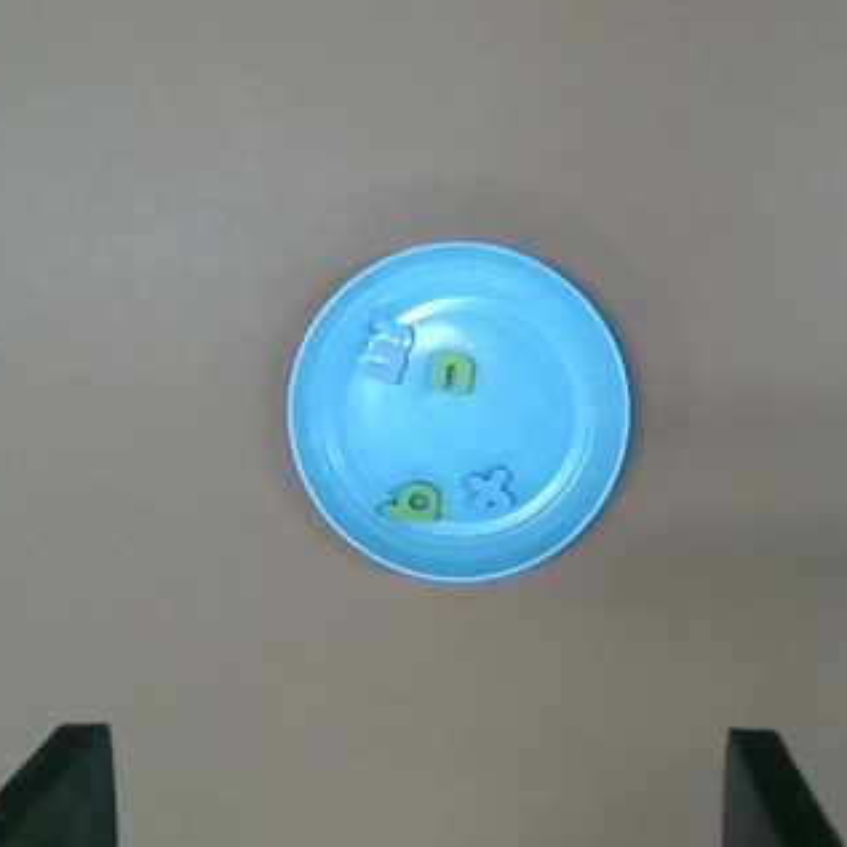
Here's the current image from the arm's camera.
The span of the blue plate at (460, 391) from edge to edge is 20 cm.
